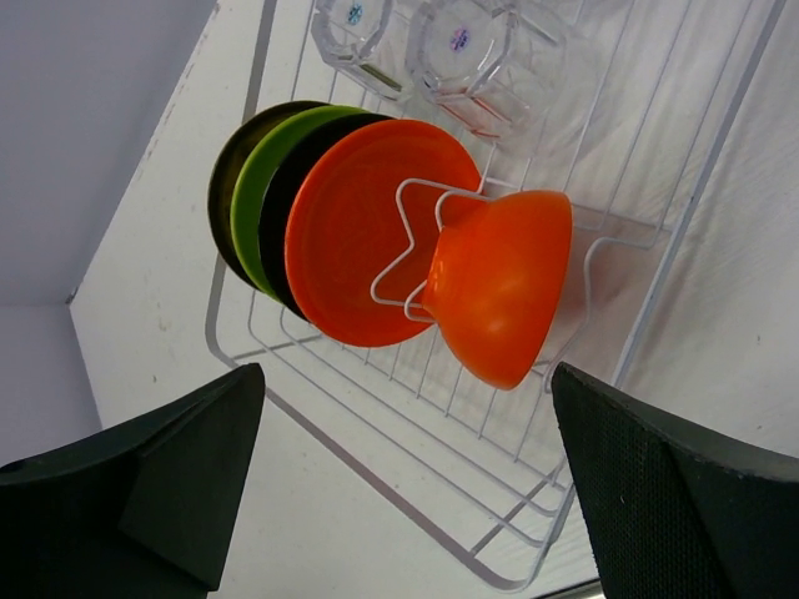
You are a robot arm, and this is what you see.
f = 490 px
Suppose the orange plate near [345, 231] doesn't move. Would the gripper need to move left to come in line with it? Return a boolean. True
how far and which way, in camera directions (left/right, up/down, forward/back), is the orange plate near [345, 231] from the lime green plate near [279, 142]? 4.1 cm to the right, 5.5 cm down, 0.2 cm forward.
